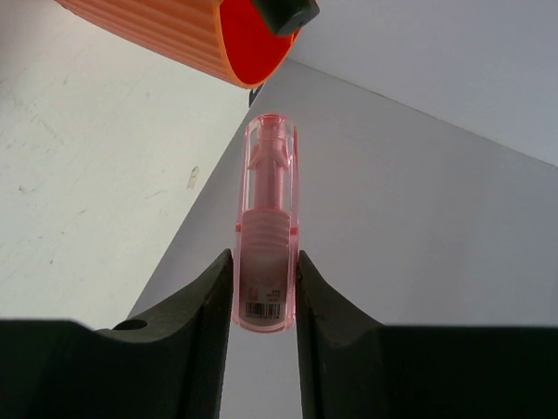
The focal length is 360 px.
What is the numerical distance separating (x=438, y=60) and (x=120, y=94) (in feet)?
1.517

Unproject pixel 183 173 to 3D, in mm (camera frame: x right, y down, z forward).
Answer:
(-103, -38, 390)

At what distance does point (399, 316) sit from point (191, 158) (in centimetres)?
33.0

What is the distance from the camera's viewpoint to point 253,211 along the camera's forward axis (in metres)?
0.137

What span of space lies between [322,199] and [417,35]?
0.861 ft

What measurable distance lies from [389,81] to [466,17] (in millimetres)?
146

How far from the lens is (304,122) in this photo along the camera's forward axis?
0.582 meters

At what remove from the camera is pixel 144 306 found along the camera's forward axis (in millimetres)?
445

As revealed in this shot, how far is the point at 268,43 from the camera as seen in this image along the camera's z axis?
0.573 feet

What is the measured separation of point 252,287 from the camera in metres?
0.134

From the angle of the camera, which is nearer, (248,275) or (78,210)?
(248,275)

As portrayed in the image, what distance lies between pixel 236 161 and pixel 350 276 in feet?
0.766

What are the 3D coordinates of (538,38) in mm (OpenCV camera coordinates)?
(320, -210, 446)

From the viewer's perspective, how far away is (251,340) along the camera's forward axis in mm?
445

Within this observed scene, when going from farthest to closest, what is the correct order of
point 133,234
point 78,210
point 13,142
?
point 133,234
point 78,210
point 13,142

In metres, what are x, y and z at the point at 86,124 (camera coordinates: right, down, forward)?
(-0.112, -0.050, 0.212)

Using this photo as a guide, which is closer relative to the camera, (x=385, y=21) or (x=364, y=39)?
(x=385, y=21)

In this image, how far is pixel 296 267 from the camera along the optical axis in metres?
0.128

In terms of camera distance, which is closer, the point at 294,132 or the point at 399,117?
the point at 294,132

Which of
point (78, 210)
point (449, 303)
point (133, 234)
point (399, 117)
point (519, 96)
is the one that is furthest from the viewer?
point (399, 117)

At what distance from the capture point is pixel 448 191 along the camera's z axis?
21.97 inches

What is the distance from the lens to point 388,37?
522mm

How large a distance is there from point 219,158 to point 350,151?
0.209m
